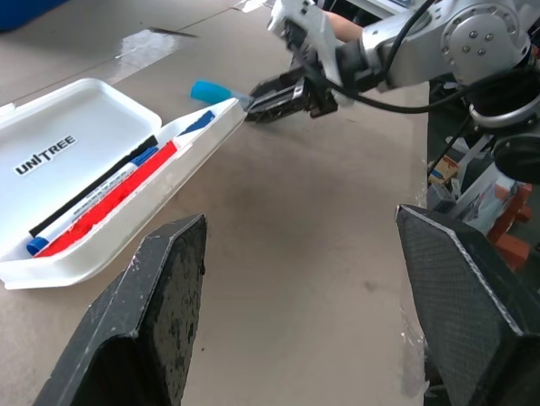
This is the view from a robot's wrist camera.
From the camera, how far is point [25, 88]?
[a] 47.6 cm
[b] 19.7 cm
[c] 30.7 cm
Answer:
c
Could you tell me how far apart point [413, 223] and point [504, 166] really are?
[a] 19.6 cm
[b] 28.4 cm
Answer:
b
From the camera's viewpoint, is point [289, 107] closer in than point [320, 262]?
[a] Yes
[b] No
Answer:
b
How far is point [416, 45] from where the picture was taken?
[a] 9.5 cm
[b] 5.4 cm
[c] 29.1 cm
[d] 16.6 cm
Answer:
c
What distance separates point [504, 166] from the camera?
[a] 31.5 cm
[b] 47.4 cm
[c] 21.0 cm
Answer:
a
Is the gap between the camera and point [316, 349] smaller than 50 cm?
[a] Yes
[b] No
Answer:
a
Distance of point [413, 223] from the lens?
[a] 18.5 cm
[b] 9.2 cm
Answer:
b
